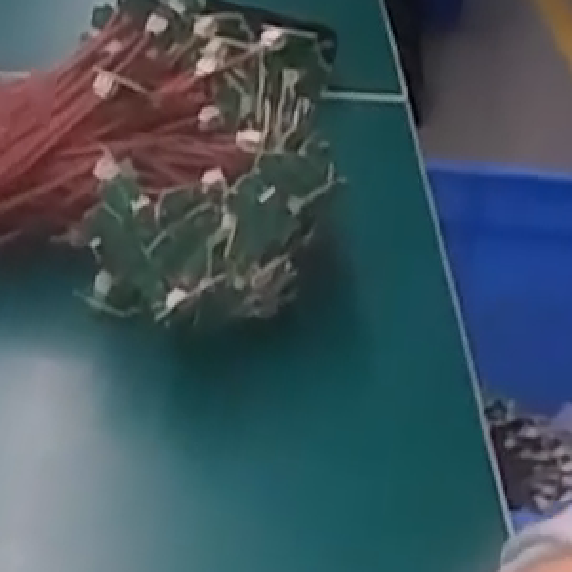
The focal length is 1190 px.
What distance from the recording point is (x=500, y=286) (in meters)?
0.973

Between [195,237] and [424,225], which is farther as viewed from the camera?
[424,225]

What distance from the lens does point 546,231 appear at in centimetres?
94.5

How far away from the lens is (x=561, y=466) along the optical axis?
3.142 ft

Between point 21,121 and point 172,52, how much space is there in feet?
0.290

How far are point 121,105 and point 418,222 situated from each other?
0.142m

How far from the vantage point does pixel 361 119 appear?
61.0cm

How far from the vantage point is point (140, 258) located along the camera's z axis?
0.436 metres

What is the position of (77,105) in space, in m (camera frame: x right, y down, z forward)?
(-0.085, -0.074, 0.483)

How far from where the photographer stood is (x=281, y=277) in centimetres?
45.8

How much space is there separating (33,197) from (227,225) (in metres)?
0.085

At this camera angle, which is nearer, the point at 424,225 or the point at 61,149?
the point at 61,149

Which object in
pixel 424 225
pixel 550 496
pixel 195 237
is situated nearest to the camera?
pixel 195 237

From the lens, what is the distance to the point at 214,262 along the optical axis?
440 millimetres

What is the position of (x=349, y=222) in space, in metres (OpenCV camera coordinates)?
(0.027, -0.027, 0.507)

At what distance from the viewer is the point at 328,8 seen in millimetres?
909

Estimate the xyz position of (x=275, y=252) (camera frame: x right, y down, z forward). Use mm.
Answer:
(-4, -13, 472)

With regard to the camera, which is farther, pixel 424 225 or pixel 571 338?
pixel 571 338

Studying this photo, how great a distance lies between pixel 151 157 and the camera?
476mm

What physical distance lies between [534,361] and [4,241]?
63.2 cm

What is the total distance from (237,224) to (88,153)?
0.239 ft

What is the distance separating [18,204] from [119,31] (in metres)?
0.102

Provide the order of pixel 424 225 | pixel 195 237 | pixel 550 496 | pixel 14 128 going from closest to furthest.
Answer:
1. pixel 195 237
2. pixel 14 128
3. pixel 424 225
4. pixel 550 496
